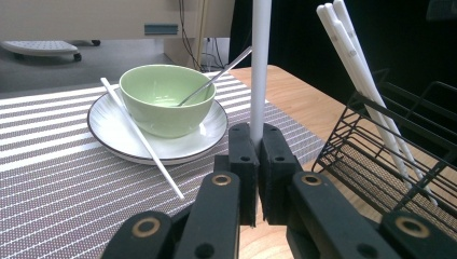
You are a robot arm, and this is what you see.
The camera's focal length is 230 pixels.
Operator: Find which of the pale green ceramic bowl and the white plate lies farther from the camera.
Robot: The pale green ceramic bowl
Operator: How far away does the white chopstick near [105, 82] sit from the point where this was shot?
Robot: About 335 mm
Operator: Can you tell whether the pale green ceramic bowl is broader than 200 mm?
Robot: No
